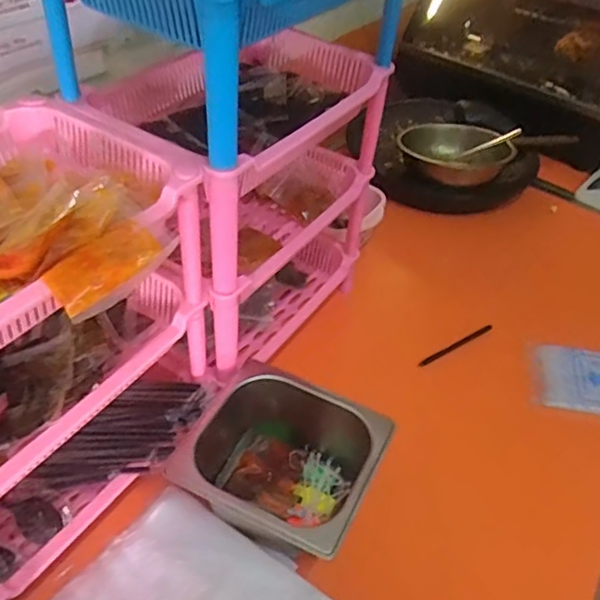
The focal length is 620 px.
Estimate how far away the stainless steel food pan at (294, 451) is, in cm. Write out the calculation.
Edge pixels: (197, 420), (362, 496)
True size ≈ 18.4 cm
Size in the image = √((362 - 197)² + (496 - 420)²) = 182 px
Depth = focal length × true size / size in the image = 620 × 18.4 / 182 = 62.7 cm
